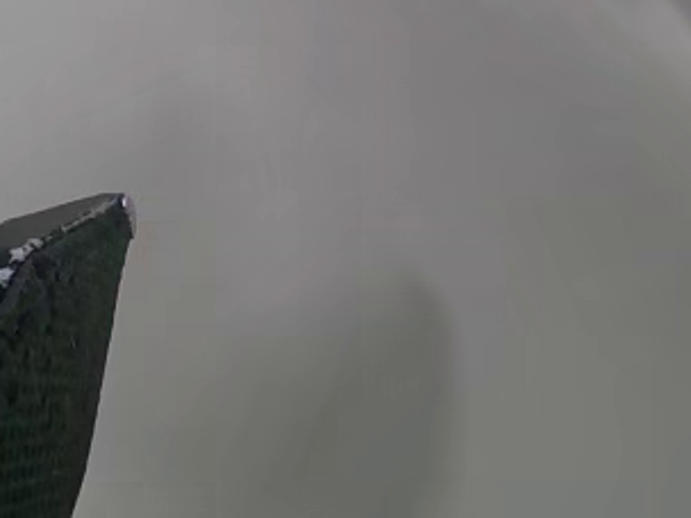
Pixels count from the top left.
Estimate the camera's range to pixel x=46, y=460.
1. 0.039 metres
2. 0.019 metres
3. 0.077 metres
3. 0.077 metres
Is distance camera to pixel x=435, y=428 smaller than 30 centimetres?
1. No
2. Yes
2. Yes
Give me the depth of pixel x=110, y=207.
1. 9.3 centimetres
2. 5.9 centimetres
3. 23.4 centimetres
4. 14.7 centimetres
1. 9.3 centimetres
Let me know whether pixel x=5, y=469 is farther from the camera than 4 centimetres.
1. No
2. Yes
2. Yes
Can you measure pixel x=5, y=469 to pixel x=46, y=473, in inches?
0.3 inches
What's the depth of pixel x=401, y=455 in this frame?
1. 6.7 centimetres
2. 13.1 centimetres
2. 13.1 centimetres
